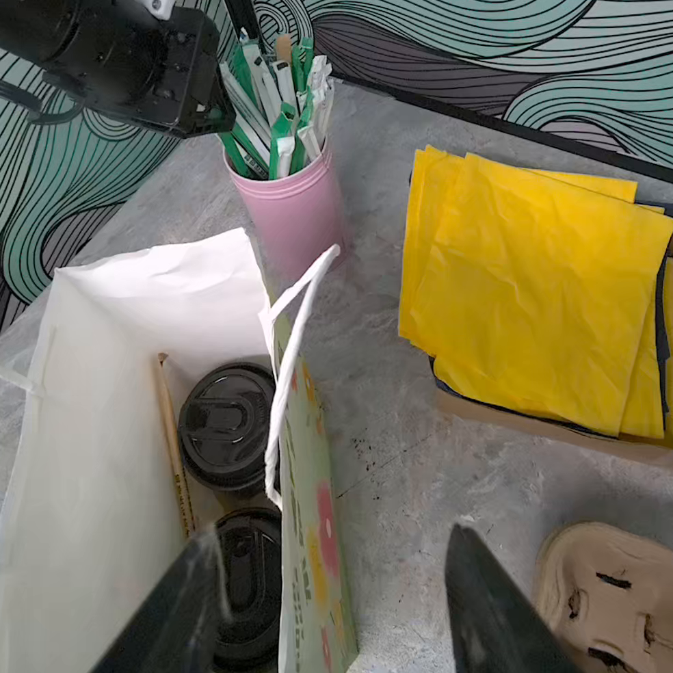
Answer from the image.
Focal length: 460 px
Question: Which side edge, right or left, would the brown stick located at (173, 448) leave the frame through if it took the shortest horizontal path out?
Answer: Left

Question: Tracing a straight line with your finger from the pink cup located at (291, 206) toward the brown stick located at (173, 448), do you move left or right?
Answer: Left

